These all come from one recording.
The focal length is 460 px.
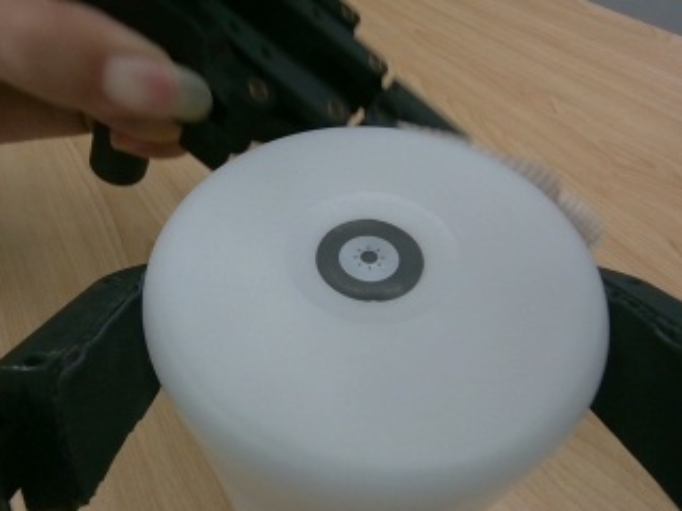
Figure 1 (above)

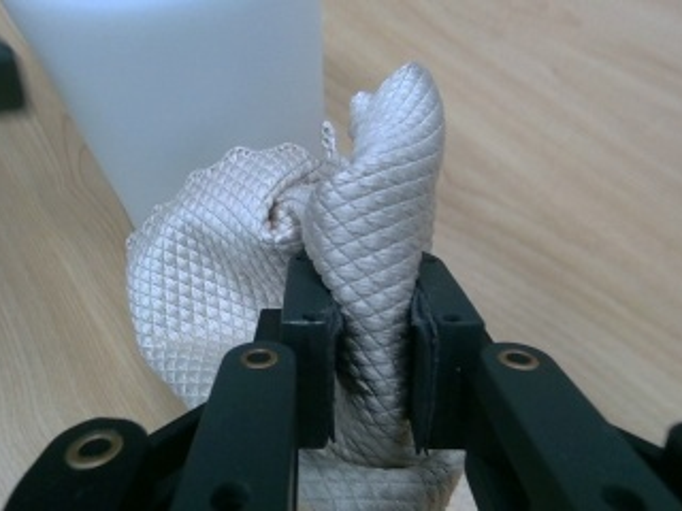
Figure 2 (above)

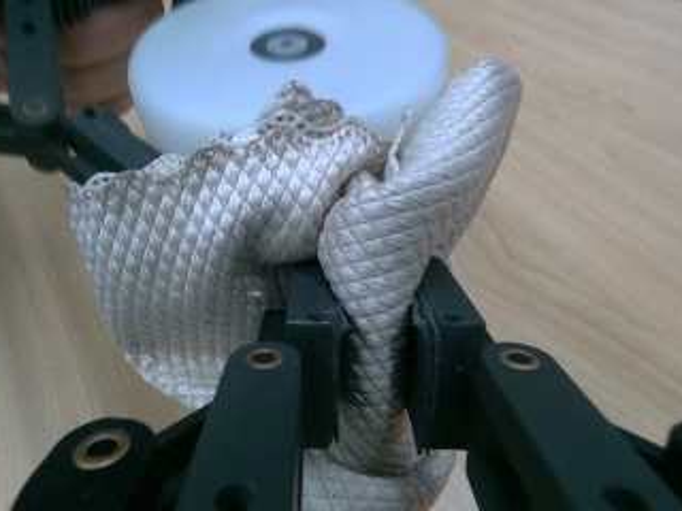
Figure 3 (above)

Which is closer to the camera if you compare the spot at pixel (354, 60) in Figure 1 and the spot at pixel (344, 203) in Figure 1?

the spot at pixel (344, 203) in Figure 1

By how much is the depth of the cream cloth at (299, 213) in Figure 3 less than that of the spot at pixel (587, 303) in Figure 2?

11 centimetres

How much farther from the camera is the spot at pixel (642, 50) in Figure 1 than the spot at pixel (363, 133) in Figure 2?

31 centimetres

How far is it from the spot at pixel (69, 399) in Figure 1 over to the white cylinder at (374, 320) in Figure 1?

roughly 4 centimetres

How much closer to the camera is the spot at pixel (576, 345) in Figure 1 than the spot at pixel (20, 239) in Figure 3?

17 centimetres

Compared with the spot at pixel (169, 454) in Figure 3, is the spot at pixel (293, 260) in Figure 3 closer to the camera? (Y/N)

N

